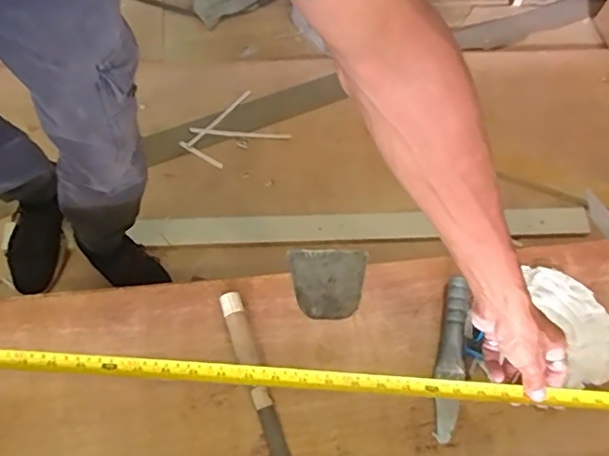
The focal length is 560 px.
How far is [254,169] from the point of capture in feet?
4.047

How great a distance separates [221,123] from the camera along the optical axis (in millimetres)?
1281

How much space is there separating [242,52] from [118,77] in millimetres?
845

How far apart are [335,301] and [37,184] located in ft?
1.993

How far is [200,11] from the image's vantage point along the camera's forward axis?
139.6cm

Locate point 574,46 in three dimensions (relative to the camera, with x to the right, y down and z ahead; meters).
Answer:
(0.728, -0.492, 1.511)

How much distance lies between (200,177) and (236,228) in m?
0.164

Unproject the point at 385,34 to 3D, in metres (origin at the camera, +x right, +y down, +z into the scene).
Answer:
(0.043, -0.104, 0.301)

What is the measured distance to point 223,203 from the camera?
3.965ft

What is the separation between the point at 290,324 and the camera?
0.724 metres

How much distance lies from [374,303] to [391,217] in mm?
440

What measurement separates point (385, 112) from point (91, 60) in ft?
1.198

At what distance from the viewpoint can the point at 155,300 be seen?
0.732 metres

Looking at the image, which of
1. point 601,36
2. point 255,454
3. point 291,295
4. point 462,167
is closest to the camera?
point 462,167

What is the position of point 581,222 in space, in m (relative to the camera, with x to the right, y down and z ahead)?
(0.592, -0.011, 1.196)

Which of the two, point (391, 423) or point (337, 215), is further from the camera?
point (337, 215)

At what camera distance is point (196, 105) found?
1.296 meters

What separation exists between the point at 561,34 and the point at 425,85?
56.84 inches

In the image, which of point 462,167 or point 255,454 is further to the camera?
point 255,454

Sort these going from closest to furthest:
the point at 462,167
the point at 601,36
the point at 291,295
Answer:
the point at 462,167 → the point at 291,295 → the point at 601,36

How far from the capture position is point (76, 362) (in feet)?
1.666

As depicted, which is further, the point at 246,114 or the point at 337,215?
the point at 246,114

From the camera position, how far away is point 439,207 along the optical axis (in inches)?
16.69
